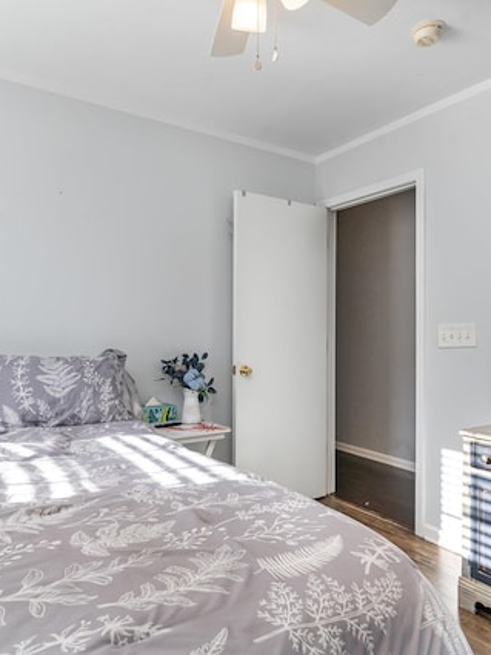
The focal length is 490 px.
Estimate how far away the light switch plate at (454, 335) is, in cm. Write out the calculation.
Opposite edges: (437, 336), (476, 335)
True size ≈ 22.3 cm
Size in pixels = sqrt((476 - 437)^2 + (336 - 335)^2) = 39 px
Distance from the camera = focal length * true size / size in pixels = 490 * 22.3 / 39 = 280.2 cm
